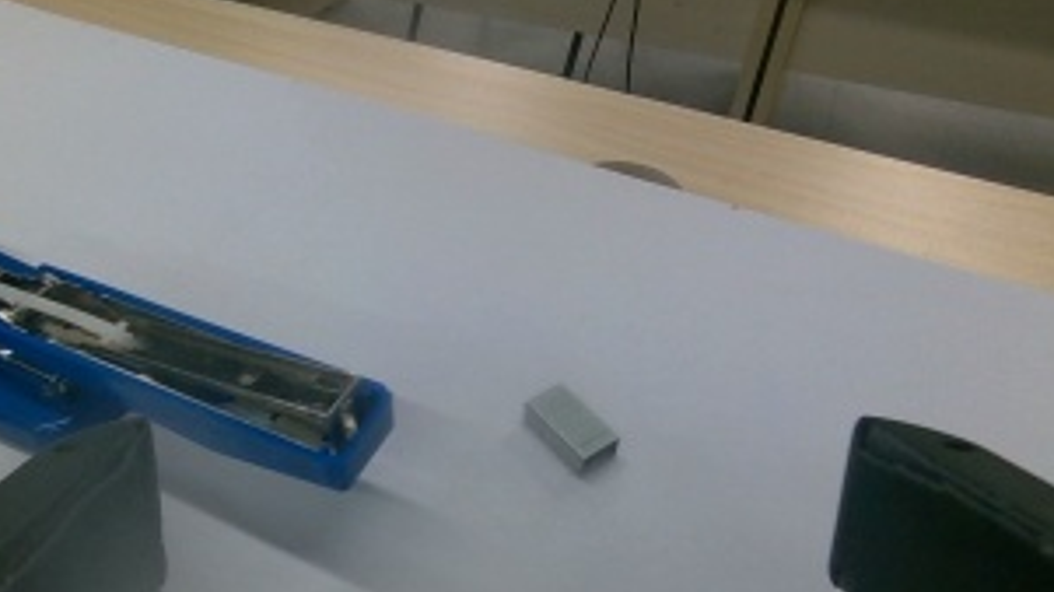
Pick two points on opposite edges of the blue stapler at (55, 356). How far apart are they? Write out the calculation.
Real span ≈ 4.7 cm
Edge pixels: (22, 446), (83, 282)
Span in pixels = √((83 - 22)² + (446 - 282)²) = 175 px
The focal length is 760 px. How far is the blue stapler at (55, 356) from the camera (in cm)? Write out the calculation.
Distance = focal length · real span / span in pixels = 760 · 4.7 / 175 = 20.4 cm
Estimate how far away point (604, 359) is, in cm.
22.4
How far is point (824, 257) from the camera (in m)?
0.254
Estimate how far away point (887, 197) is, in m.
0.313
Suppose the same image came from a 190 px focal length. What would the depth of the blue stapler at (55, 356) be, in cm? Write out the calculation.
Distance = focal length · real span / span in pixels = 190 · 4.7 / 175 = 5.1 cm
